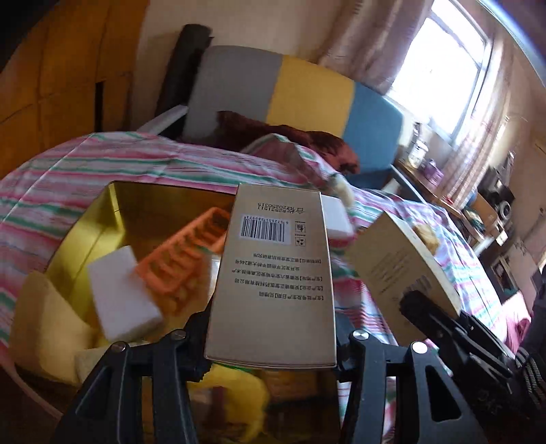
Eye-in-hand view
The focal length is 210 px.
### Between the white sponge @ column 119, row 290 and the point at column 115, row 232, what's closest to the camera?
the white sponge @ column 119, row 290

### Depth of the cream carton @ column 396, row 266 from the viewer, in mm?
around 125 millimetres

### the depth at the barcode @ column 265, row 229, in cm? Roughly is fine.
around 10 centimetres

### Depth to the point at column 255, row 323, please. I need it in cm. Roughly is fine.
around 7 centimetres

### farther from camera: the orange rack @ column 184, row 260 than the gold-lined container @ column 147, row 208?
no

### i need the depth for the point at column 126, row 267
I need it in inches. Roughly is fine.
around 7 inches

